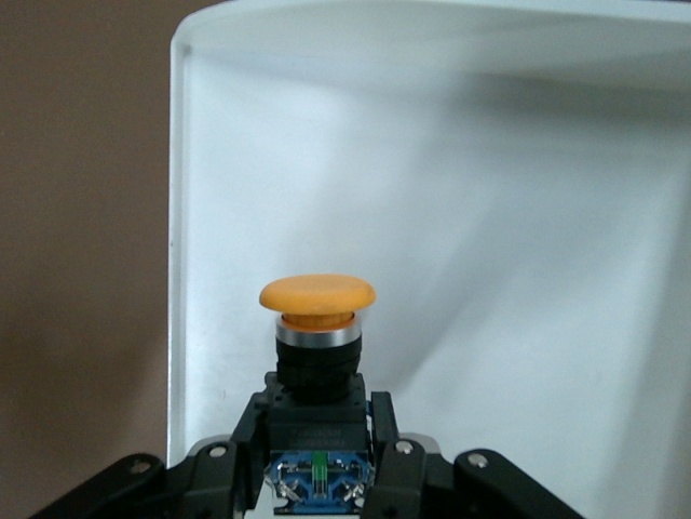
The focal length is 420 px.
Taking depth into account, the spot at (193,385) and the yellow-capped black push-button @ (315,358) are 89 millimeters apart.
The range from the camera to the spot at (496,240) is 194 millimeters.
The estimated distance from the spot at (496,240) to the spot at (538,90) is 68 millimeters.
